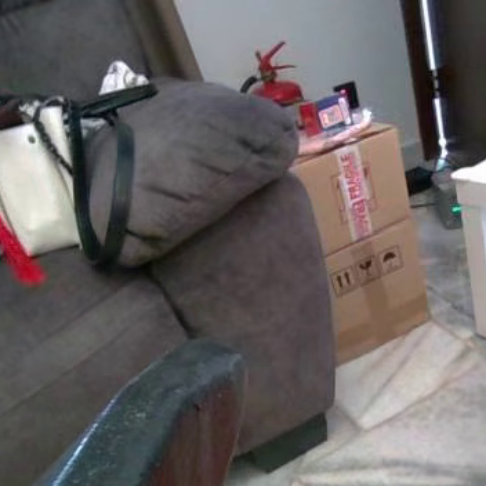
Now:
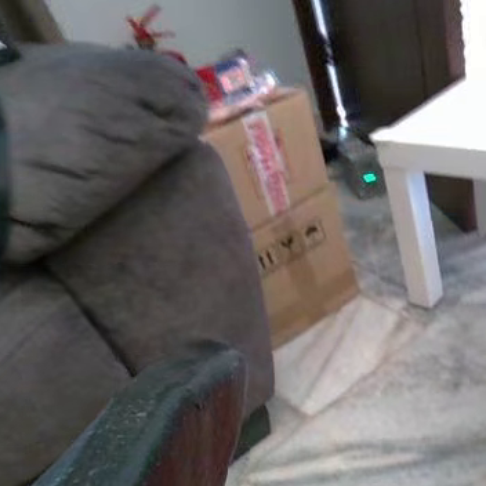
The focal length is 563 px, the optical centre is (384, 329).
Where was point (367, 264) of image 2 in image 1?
[443, 292]
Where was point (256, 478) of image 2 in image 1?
[307, 479]
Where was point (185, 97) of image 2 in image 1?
[278, 136]
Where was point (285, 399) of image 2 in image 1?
[344, 411]
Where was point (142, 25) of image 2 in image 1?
[268, 59]
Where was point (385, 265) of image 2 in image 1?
[460, 295]
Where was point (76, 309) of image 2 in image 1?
[168, 309]
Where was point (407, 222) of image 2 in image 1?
[479, 258]
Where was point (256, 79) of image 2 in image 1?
[353, 115]
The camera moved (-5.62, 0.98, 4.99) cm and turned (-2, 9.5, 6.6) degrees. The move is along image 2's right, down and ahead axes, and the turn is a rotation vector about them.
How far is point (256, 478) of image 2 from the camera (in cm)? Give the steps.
Match in image 1: (307, 479)
Lens distortion: small
Corrected for the turn = (307, 479) rotated by (2, -9.5, -6.6) degrees = (228, 476)
Parallax in x = 228 - 256 = -28 px
Pixels from centre = 228 - 384 = -156 px
Depth = (focal length · move right - pixels from centre · move ahead) / parallax = (563 · (-5.62) - (-156) · 4.99) / (-28) = (-3164.06 - (-778.44)) / (-28) = -2385.62 / (-28) = 85.2 cm
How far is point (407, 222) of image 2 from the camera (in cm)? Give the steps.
Match in image 1: (479, 258)
Lens distortion: small
Corrected for the turn = (479, 258) rotated by (2, -9.5, -6.6) degrees = (375, 234)
Parallax in x = 375 - 407 = -32 px
Pixels from centre = 375 - 384 = -9 px
Depth = (focal length · move right - pixels from centre · move ahead) / parallax = (563 · (-5.62) - (-9) · 4.99) / (-32) = (-3164.06 - (-44.91)) / (-32) = -3119.15 / (-32) = 97.5 cm
